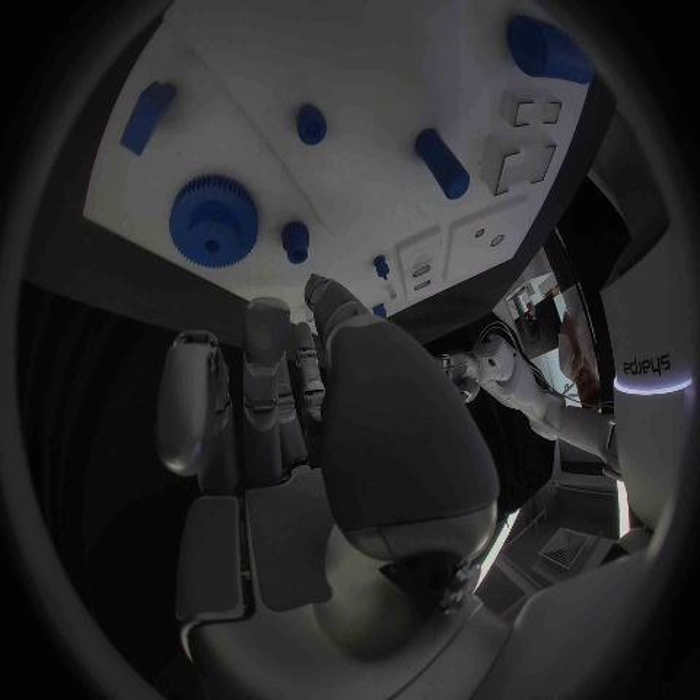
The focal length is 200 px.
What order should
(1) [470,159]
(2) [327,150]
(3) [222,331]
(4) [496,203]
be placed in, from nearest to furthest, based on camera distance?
1. (2) [327,150]
2. (1) [470,159]
3. (4) [496,203]
4. (3) [222,331]

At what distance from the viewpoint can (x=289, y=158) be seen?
84mm

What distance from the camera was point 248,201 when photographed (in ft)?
0.337

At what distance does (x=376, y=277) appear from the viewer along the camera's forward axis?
0.786ft

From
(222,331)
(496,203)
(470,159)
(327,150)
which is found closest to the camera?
(327,150)

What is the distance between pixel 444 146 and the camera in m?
0.080

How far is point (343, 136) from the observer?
8.1 cm

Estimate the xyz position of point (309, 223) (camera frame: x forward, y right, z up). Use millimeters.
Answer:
(144, -28, 81)

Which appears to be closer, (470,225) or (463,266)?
(470,225)

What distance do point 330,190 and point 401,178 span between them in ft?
0.162

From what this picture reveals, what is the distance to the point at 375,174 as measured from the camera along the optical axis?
0.348 feet

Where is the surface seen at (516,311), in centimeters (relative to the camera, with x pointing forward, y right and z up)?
(126.3, 144.9, 25.5)

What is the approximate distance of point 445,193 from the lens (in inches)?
3.38

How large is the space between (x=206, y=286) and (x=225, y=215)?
8.7 cm

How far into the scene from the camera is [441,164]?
8.0cm

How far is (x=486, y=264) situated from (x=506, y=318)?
1325 millimetres

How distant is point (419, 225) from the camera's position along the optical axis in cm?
17.4

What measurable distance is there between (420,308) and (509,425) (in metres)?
1.237

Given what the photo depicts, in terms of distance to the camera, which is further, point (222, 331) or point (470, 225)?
point (222, 331)

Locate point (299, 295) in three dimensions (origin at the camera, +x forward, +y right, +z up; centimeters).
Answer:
(22.2, -5.3, 5.0)

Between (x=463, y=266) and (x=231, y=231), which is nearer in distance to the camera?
(x=231, y=231)

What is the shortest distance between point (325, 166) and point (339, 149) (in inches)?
0.46

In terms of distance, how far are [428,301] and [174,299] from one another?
39.2 cm
